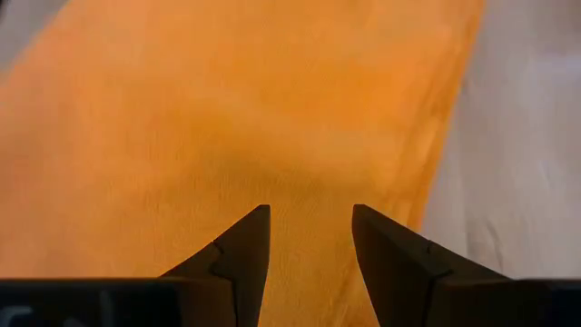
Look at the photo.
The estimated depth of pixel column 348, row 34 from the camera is sixteen centimetres.
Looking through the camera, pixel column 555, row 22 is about seventeen centimetres away.
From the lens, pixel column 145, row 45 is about fifteen centimetres away.
